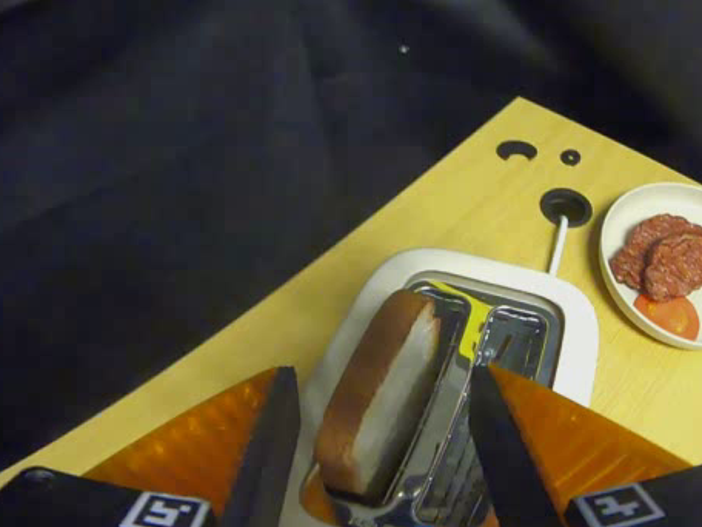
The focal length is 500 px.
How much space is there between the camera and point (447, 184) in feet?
1.641

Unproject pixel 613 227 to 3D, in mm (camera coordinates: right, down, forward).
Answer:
(241, -31, 421)

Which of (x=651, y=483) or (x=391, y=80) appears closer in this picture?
(x=651, y=483)

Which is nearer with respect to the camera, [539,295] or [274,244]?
[539,295]

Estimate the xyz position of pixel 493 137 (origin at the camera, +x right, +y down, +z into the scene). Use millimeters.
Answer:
(162, -161, 540)

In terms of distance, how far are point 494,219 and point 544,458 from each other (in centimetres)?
39.0

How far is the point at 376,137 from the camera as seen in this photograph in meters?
0.817

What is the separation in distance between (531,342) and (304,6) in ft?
2.218

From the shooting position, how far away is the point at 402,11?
2.112ft

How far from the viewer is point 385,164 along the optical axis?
0.813m

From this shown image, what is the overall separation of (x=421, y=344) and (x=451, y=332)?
0.043 metres

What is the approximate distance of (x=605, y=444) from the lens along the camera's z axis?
0.100m

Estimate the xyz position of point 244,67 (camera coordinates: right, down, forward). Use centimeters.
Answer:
(-16.3, -32.4, 67.7)

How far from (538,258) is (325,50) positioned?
0.525 m

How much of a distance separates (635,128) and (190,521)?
644 mm

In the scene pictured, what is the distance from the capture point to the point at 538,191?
1.578ft

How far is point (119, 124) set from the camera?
2.003ft

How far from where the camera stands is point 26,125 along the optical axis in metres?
0.525

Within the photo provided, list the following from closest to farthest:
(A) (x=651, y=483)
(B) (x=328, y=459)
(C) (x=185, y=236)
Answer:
(A) (x=651, y=483) → (B) (x=328, y=459) → (C) (x=185, y=236)

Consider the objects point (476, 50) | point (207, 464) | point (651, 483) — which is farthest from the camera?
point (476, 50)

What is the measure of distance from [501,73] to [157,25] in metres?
0.471

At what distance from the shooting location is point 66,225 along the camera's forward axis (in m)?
0.655

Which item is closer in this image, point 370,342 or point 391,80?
point 370,342
